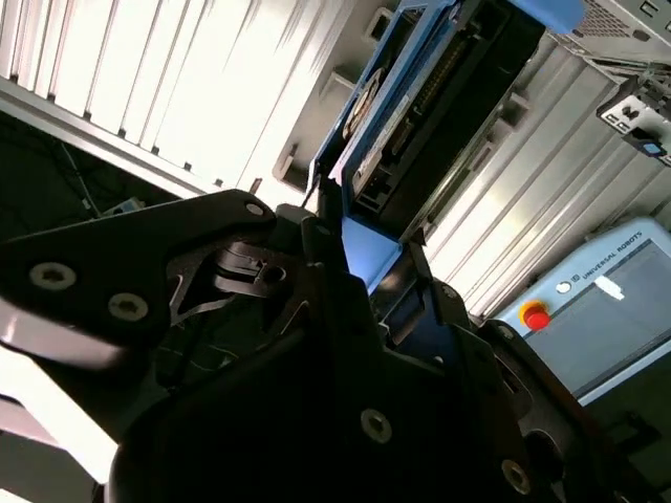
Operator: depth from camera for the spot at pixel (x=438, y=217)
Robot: 19.2 inches
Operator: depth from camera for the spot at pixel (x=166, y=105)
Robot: 17.8 inches
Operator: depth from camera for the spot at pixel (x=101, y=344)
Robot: 2.4 inches
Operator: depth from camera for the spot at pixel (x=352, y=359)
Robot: 3.0 inches
